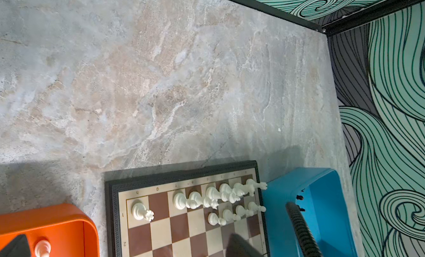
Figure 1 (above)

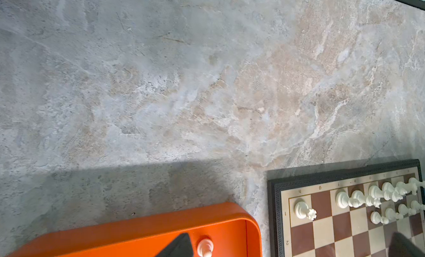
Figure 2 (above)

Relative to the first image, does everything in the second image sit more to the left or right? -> Right.
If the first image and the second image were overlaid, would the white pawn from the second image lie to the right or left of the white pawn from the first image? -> Right.
